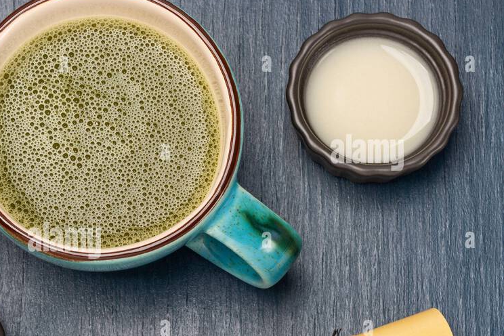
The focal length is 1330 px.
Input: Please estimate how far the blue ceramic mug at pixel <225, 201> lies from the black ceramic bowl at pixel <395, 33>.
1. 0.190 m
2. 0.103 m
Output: 2.
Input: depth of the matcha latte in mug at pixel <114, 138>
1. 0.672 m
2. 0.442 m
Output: 2.
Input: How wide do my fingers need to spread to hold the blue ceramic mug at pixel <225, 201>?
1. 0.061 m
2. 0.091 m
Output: 2.
